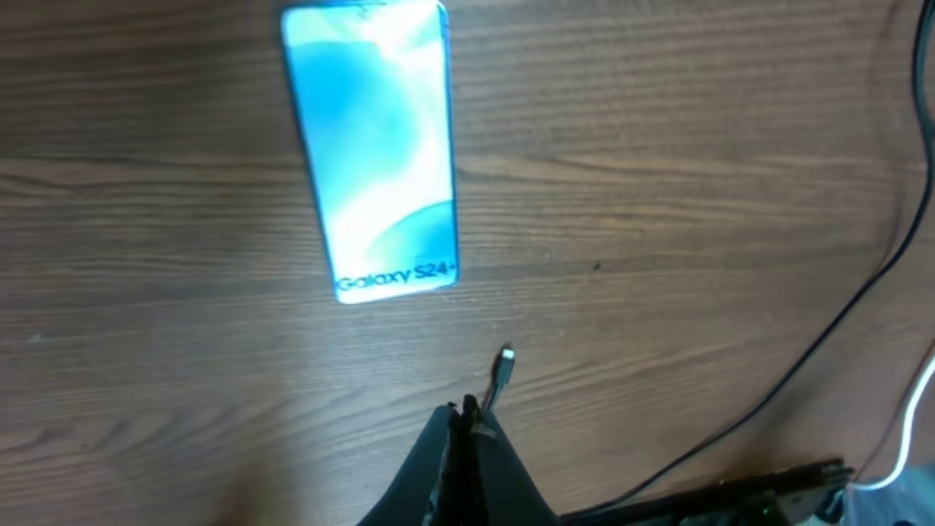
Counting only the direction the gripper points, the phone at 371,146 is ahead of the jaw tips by 17.2 cm.
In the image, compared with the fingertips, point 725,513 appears lower.
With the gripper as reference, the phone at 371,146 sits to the left.
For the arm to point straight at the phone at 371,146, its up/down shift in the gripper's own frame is 1.9 cm up.
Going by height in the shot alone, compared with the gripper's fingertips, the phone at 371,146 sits higher.
